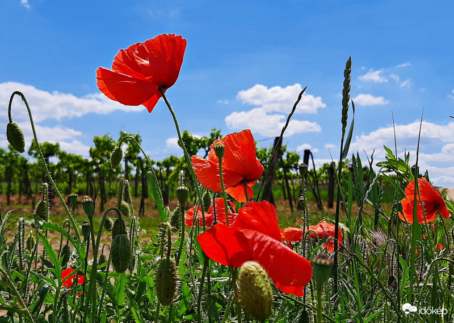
- the poppy seed pod at (255,290) est. width: 0.011 m
- the poppy seed pod at (255,290) z distance from camera: 0.219 m
- Distance (the curved flower stem at (43,161), the red poppy flower at (258,247)): 0.167 m
- the poppy seed pod at (255,290) max extent: 0.021 m
- required jaw opening for the curved flower stem at (43,161): 0.002 m
- closer to viewer the curved flower stem at (43,161) vs the red poppy flower at (258,247): the red poppy flower
